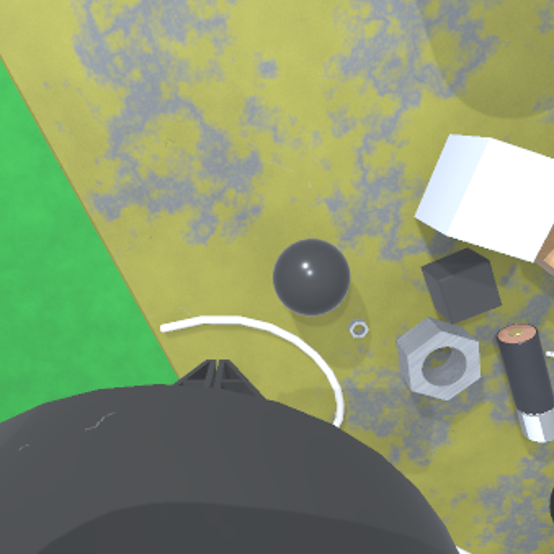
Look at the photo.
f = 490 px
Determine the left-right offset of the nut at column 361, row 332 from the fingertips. 0.073 m right
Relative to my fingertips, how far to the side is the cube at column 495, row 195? 0.116 m right
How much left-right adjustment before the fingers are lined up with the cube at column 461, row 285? 0.115 m right
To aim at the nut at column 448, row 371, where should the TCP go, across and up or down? 0.124 m right, then 0.066 m down
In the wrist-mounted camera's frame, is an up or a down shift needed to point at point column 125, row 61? Up
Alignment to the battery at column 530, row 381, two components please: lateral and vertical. 0.165 m right, then 0.067 m down
